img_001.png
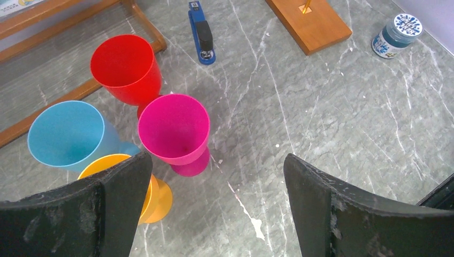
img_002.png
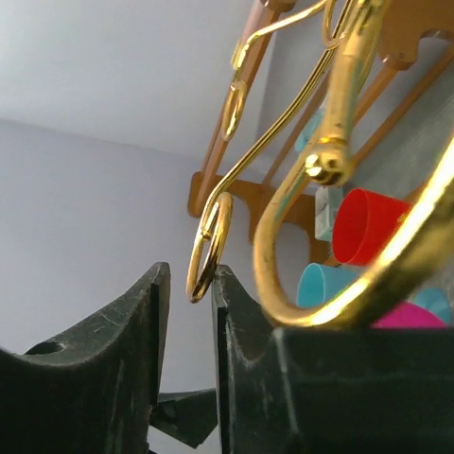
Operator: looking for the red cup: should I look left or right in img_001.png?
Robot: Left.
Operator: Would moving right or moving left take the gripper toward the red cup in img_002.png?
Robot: Right.
